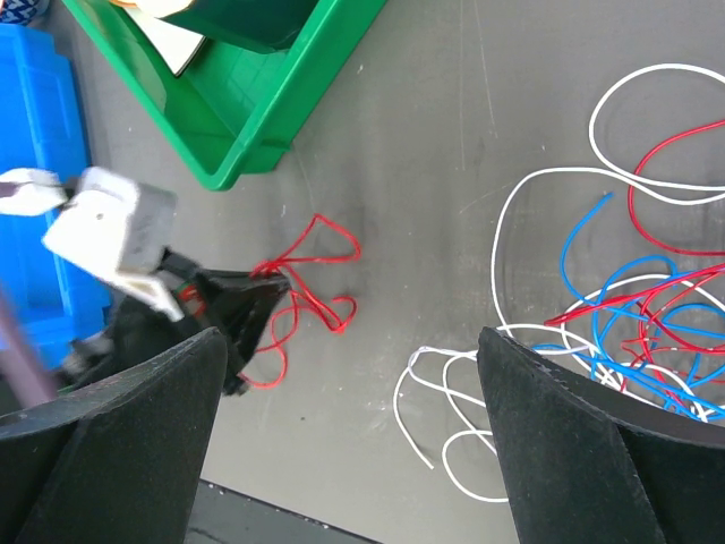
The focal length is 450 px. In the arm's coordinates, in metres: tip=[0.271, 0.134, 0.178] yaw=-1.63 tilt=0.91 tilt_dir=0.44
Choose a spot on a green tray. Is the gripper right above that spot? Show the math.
Green tray: pixel (235, 110)
Going straight down, the gripper lands at: (486, 283)
Error right in the picture ≈ -0.213 m
Error up in the picture ≈ 0.133 m
Picture right, in the arm's axes = (cos(yaw), sin(yaw)) = (cos(-1.63), sin(-1.63)) = (-0.059, -0.998)
Picture up, in the arm's axes = (-sin(yaw), cos(yaw)) = (0.998, -0.059)
Move = error right * picture right + error up * picture up = -0.213 * (-0.059, -0.998) + 0.133 * (0.998, -0.059) = (0.145, 0.205) m
New position = tip + move = (0.271, 0.134) + (0.145, 0.205) = (0.416, 0.339) m
Distance to move = sqrt(0.145^2 + 0.205^2) = 0.251 m
Lined up (within 0.02 m)? 0.251 >= 0.02, so no
